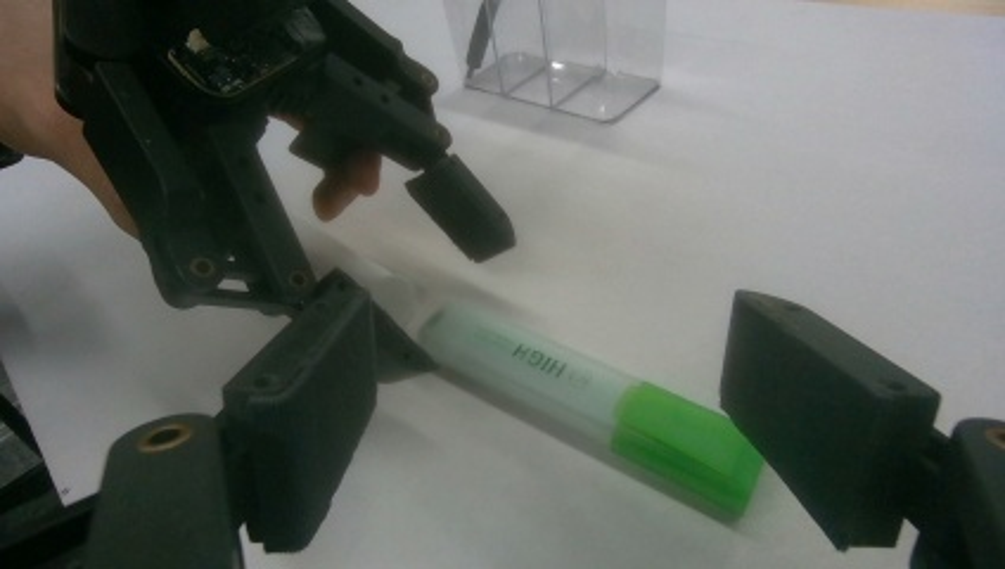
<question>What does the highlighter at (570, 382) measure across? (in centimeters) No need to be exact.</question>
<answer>3</answer>
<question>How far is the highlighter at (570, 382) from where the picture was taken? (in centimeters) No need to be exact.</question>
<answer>17</answer>
